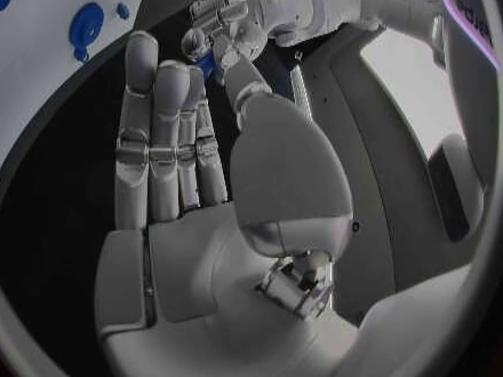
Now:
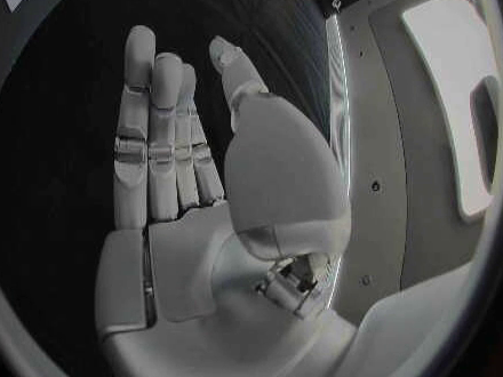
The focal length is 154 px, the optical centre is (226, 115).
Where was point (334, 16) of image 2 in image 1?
[297, 67]
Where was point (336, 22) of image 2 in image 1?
[299, 72]
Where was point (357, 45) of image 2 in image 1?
[320, 92]
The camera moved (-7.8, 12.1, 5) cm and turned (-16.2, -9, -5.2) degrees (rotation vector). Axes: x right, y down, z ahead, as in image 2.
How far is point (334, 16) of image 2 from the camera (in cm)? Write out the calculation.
In image 1: (297, 67)
Lens distortion: too large to triangulate
Depth: about 219.5 cm
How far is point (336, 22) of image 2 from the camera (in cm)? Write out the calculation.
In image 1: (299, 72)
Lens distortion: too large to triangulate
Depth: about 210.6 cm
